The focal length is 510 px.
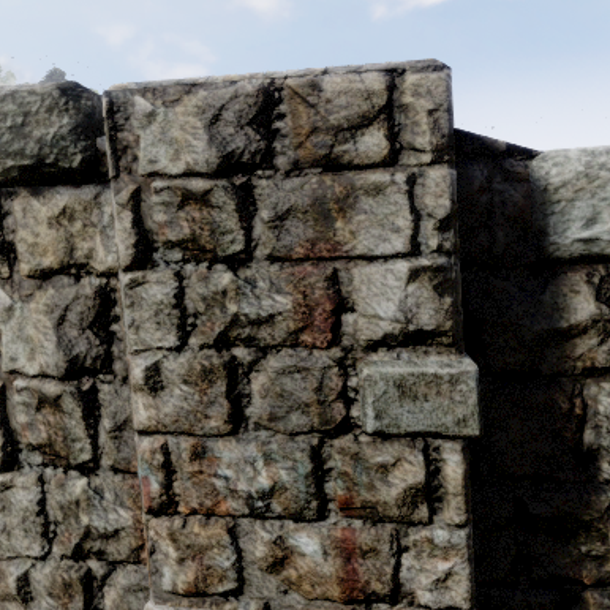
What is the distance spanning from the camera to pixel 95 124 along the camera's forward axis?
2387 millimetres

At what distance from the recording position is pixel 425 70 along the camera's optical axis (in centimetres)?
172

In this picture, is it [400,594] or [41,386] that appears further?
[41,386]

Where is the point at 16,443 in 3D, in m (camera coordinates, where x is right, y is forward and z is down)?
(-1.43, 2.62, 0.69)

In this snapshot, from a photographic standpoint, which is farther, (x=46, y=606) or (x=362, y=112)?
(x=46, y=606)

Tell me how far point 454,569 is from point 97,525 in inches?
68.3

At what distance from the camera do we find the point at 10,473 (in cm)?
264

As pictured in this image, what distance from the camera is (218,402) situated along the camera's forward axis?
1.97m

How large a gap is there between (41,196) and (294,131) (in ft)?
4.50

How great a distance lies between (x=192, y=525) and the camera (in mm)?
2040

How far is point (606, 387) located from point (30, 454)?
8.92 feet

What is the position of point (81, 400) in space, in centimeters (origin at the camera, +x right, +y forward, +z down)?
(-108, 253, 46)

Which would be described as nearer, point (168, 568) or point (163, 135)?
point (163, 135)

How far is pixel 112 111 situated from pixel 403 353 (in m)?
1.41

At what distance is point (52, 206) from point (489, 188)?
2.00 m

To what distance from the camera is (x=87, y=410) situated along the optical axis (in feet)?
8.29

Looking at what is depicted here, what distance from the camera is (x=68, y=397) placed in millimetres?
2541

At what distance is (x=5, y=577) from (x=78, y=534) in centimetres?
49

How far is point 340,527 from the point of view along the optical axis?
1.93 meters

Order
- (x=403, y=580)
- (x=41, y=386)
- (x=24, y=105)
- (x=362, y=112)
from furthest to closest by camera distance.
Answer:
(x=41, y=386)
(x=24, y=105)
(x=403, y=580)
(x=362, y=112)

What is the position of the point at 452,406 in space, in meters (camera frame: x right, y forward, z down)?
(0.53, 1.79, 0.36)

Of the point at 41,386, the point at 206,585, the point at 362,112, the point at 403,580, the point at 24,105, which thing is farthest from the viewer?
the point at 41,386

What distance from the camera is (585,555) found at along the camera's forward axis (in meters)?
2.16
